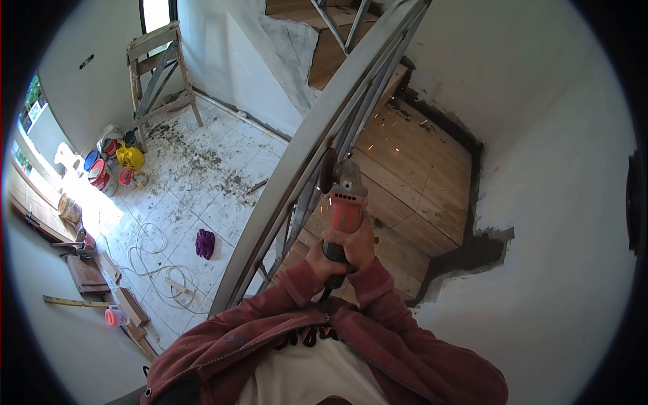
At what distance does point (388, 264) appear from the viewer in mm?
974

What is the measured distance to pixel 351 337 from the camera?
0.228m

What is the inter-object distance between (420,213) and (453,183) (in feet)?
1.179

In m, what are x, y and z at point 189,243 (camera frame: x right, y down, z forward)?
(-1.220, 0.356, 1.529)

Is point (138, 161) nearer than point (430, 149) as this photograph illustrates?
No

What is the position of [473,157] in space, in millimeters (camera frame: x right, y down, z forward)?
(1039, -324, 1172)

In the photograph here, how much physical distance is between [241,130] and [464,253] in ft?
7.992

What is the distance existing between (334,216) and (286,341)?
0.227 m

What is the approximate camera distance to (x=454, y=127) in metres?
1.165

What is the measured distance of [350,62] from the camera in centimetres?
24.6

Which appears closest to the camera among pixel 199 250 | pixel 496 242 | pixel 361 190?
pixel 361 190

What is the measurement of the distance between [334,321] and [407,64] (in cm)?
133.8

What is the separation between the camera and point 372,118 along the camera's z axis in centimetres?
103.5

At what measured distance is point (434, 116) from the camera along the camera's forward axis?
1214 millimetres

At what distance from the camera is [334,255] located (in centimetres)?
37.1

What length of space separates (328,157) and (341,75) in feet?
0.521

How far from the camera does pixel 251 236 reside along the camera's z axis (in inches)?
12.12

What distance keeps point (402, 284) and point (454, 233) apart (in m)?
0.364

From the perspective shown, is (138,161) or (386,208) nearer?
(386,208)

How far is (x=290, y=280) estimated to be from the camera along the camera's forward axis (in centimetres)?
34.5

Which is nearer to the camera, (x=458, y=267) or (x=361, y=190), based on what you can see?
(x=361, y=190)

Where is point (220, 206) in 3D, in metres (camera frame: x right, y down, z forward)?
(-0.973, 0.030, 1.737)

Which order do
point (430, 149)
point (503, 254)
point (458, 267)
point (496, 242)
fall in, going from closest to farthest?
point (503, 254), point (496, 242), point (458, 267), point (430, 149)
